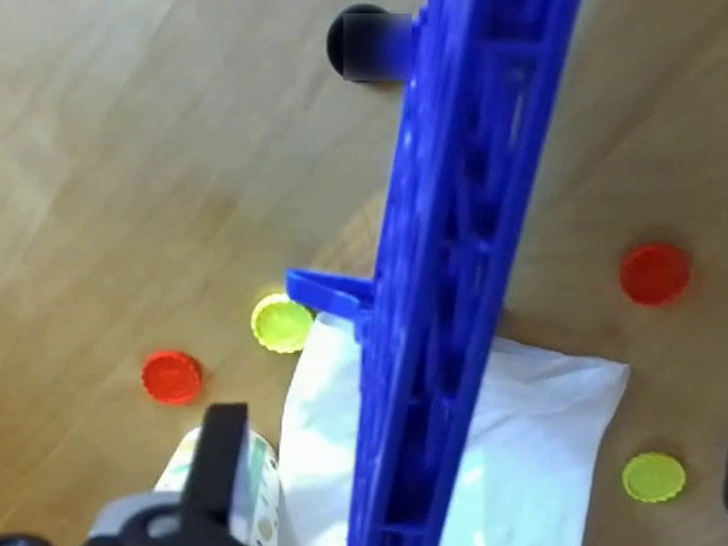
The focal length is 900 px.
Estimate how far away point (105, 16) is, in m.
0.386
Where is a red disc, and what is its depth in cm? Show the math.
Location: (655, 268)
Edges: (619, 274), (689, 274)
Apparent size = 689 - 619 = 70 px
True size ~ 3.2 cm
Depth = focal length * true size / apparent size = 900 * 3.2 / 70 = 41.1 cm
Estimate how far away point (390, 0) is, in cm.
37.3
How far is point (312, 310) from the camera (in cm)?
45.1
